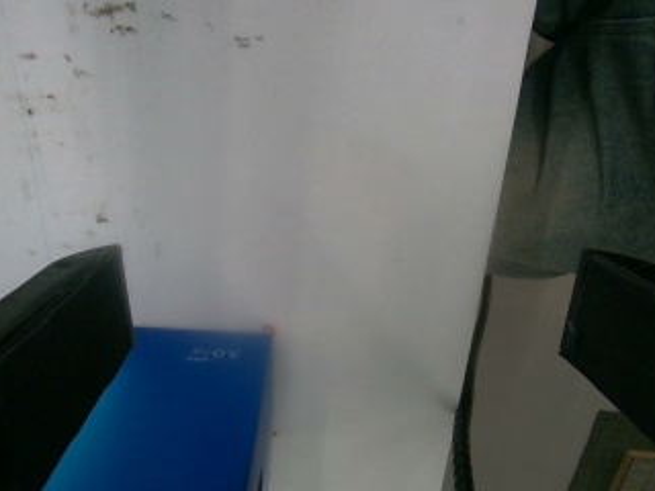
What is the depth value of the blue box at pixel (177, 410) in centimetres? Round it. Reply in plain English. The depth is 24 centimeters.
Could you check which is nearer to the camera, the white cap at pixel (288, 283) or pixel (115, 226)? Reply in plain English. I don't see the white cap anywhere in the frame.
